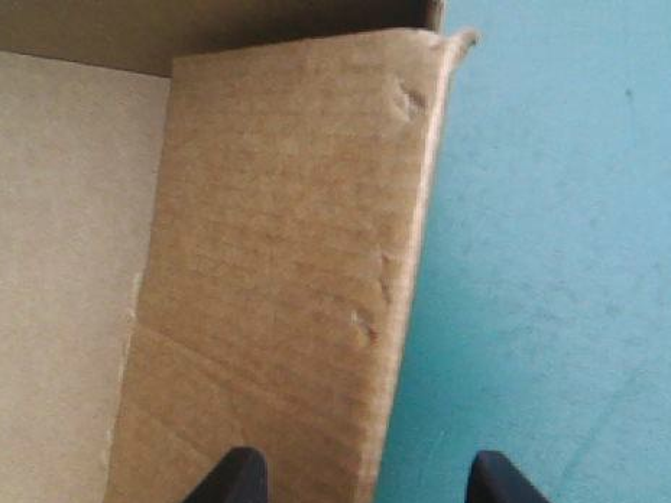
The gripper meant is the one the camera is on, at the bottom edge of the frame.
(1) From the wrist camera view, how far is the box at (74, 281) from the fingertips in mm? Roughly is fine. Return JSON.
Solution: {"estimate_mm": 148}
